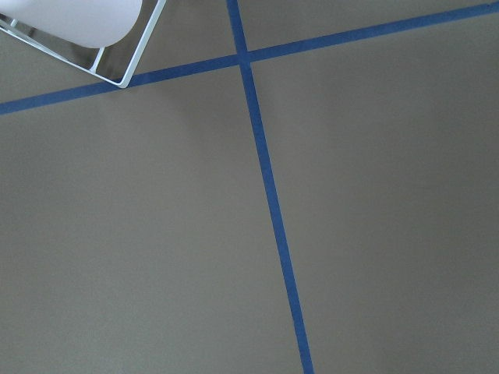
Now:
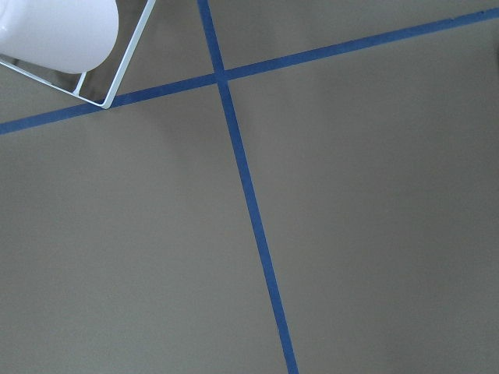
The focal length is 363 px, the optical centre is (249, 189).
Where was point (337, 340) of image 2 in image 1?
[353, 335]
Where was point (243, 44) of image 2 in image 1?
[268, 24]
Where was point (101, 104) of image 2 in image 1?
[119, 82]
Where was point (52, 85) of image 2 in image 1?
[68, 61]
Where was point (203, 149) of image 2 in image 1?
[223, 134]
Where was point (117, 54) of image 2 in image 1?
[136, 30]
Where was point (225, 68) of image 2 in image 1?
[248, 50]
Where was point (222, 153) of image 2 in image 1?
[242, 139]
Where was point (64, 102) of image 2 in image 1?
[79, 80]
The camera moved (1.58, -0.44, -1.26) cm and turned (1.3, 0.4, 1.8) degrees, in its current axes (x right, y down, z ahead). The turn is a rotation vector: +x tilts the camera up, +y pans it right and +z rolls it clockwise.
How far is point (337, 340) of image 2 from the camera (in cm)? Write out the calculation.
Match in image 1: (353, 335)
Lens distortion: small
With the camera's turn undone = (353, 335) rotated by (-1.3, -0.4, -1.8) degrees = (356, 341)
Parallax in x = 356 - 337 = 19 px
Pixels from centre = 356 - 249 = 107 px
Depth = (focal length * move right - pixels from centre * move ahead) / parallax = (363 * 1.58 - 107 * (-1.26)) / 19 = (573.54 - (-134.82)) / 19 = 708.36 / 19 = 37.3 cm
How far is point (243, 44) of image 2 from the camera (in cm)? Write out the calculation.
Match in image 1: (268, 24)
Lens distortion: small
With the camera's turn undone = (268, 24) rotated by (-1.3, -0.4, -1.8) degrees = (260, 33)
Parallax in x = 260 - 243 = 17 px
Pixels from centre = 260 - 249 = 11 px
Depth = (focal length * move right - pixels from centre * move ahead) / parallax = (363 * 1.58 - 11 * (-1.26)) / 17 = (573.54 - (-13.86)) / 17 = 587.4 / 17 = 34.6 cm
